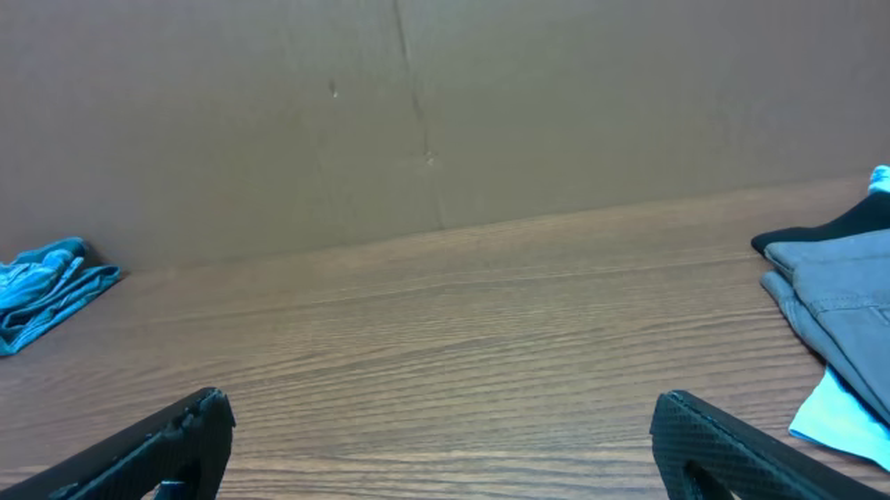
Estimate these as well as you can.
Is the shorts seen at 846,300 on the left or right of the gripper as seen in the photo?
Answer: Right.
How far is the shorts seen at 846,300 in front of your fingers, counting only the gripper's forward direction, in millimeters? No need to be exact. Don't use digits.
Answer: Two hundred eight millimetres.
